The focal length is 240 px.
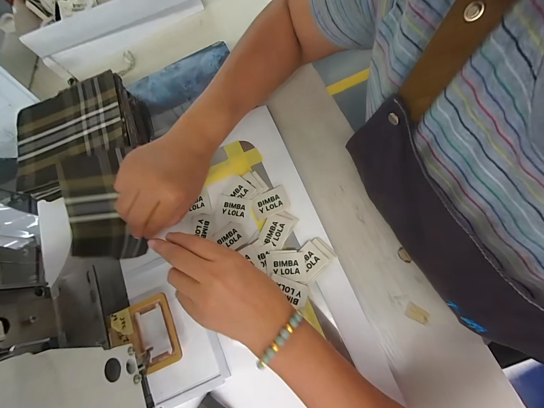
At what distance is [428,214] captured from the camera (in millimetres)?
237

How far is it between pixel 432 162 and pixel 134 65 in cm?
50.8

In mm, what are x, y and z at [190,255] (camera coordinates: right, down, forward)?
(-77, 49, 227)

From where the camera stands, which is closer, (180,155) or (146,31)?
(180,155)

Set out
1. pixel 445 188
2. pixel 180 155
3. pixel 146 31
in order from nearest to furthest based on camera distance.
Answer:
pixel 445 188 < pixel 180 155 < pixel 146 31

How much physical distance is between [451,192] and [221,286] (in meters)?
0.214

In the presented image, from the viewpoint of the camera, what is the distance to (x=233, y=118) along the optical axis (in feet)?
1.000

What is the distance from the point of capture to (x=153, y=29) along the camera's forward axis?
0.453 meters

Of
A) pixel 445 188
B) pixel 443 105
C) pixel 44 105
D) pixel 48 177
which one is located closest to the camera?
pixel 443 105

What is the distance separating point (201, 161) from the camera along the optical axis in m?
0.280

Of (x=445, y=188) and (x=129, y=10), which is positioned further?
(x=129, y=10)

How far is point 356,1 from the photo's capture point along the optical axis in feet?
0.757

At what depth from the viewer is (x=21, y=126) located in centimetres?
36.9

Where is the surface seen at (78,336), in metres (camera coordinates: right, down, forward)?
(-0.234, 0.160, 0.289)

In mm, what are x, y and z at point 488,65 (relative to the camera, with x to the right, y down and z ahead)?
(146, -93, 162)

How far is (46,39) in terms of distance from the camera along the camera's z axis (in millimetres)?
406

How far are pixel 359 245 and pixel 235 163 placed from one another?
0.207m

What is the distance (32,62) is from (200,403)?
0.675 meters

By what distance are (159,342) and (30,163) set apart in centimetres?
32.0

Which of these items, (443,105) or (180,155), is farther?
(180,155)

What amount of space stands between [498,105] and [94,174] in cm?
43.4

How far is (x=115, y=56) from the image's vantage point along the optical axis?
0.474 m

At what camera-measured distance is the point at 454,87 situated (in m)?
0.179
